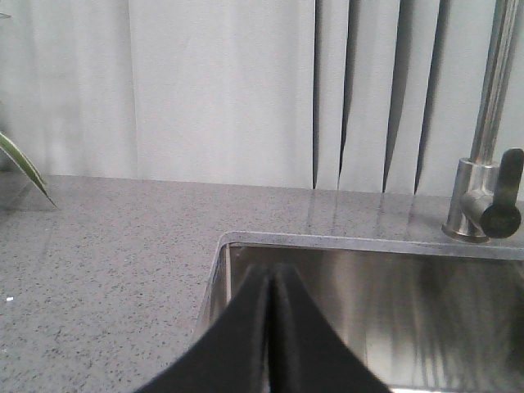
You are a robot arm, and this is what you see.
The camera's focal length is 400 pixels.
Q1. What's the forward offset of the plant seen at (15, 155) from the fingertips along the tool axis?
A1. ~0.334 m

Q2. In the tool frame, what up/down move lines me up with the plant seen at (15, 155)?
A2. 0.072 m down

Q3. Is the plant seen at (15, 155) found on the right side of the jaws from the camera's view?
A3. no

